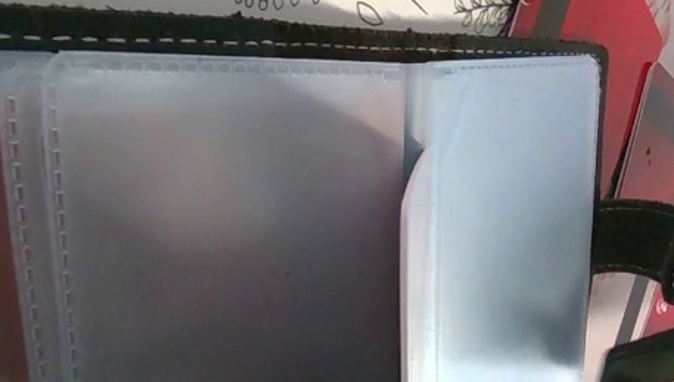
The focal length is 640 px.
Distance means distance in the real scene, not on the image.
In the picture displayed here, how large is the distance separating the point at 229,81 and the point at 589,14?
109 millimetres

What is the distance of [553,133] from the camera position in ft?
0.446

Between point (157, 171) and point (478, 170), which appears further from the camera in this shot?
point (478, 170)

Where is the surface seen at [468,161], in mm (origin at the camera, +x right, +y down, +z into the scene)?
(25, -6, 120)

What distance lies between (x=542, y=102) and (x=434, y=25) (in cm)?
2.9

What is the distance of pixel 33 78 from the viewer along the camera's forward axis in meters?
0.067

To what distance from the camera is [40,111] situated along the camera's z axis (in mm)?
67

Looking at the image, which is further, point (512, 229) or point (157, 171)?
point (512, 229)

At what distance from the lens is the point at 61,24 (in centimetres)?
7.6

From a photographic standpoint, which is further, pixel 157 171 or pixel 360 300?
pixel 360 300

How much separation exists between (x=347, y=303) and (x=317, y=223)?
0.015m

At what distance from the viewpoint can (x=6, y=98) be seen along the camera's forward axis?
0.216ft

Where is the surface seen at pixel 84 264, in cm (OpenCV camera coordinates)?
(-2.7, 0.8, 7.2)

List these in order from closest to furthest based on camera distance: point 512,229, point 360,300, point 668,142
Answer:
point 360,300, point 512,229, point 668,142

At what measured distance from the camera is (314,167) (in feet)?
0.303

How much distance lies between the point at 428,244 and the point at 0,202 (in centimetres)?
7.1

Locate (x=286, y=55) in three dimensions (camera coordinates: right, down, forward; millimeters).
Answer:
(-7, -20, 97)

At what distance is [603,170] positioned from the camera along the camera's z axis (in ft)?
0.564

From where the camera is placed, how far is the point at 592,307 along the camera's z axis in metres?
0.183

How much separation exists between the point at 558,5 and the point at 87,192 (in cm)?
11.5

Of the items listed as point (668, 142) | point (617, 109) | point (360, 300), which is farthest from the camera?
point (668, 142)

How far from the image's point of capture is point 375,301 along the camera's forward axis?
4.16 inches
